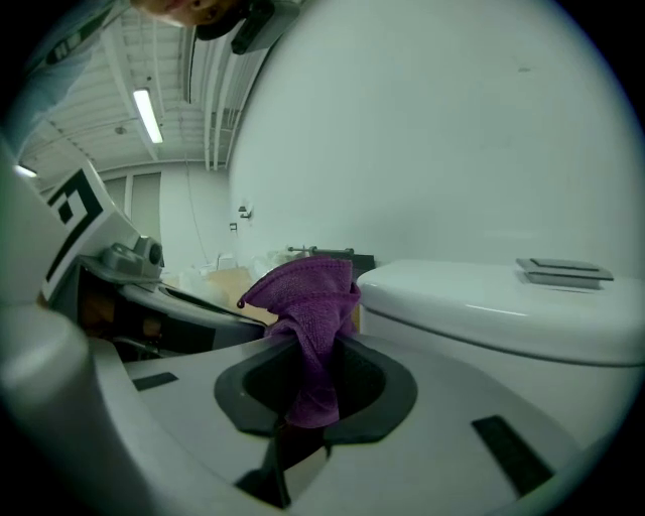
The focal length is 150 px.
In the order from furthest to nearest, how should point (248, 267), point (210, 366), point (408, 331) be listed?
point (248, 267)
point (408, 331)
point (210, 366)

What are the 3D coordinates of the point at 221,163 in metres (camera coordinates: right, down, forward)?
(-2.210, -1.989, 2.695)

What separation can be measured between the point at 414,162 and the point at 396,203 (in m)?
0.094

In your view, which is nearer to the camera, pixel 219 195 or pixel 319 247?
pixel 319 247

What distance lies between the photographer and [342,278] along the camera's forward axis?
0.106 metres

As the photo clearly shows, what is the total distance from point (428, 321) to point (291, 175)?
73.9 cm

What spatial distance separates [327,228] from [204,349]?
0.472 metres

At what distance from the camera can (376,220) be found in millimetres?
355

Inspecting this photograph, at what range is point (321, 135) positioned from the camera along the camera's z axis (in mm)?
459

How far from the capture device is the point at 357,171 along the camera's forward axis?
0.375 meters

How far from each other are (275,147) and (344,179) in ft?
2.146

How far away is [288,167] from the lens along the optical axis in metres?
0.676

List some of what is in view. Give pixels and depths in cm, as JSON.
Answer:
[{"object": "purple cloth", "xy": [308, 302], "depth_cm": 9.6}]

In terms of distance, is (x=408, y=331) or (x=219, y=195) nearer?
(x=408, y=331)

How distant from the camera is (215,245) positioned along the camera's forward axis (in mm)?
2886

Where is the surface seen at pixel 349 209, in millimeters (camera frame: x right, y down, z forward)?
(77, -128, 419)

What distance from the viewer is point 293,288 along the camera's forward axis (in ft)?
0.325

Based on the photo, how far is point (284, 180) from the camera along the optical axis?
72.1 cm
